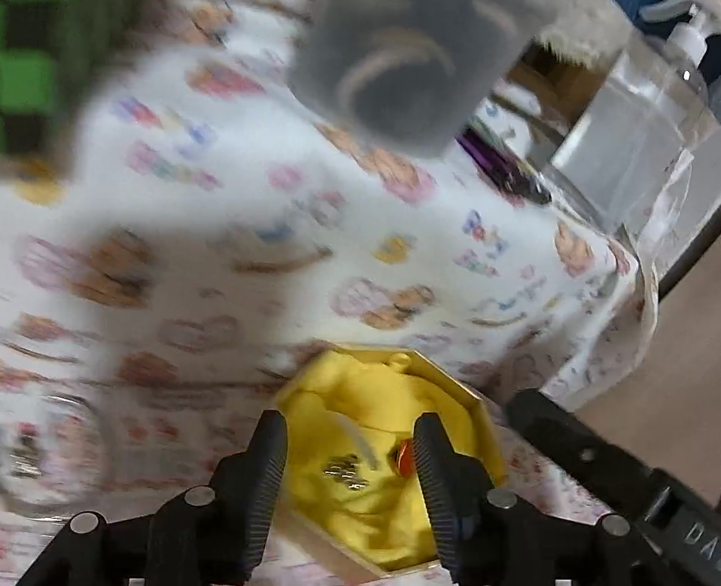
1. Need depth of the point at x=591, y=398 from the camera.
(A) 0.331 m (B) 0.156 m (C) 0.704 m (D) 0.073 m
A
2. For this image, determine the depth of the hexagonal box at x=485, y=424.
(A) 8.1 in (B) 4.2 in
A
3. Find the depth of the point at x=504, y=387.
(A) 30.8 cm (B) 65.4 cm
A
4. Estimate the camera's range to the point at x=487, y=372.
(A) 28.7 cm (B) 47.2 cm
A
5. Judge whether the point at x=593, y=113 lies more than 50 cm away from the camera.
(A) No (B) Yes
A
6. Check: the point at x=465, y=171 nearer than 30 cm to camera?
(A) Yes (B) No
A
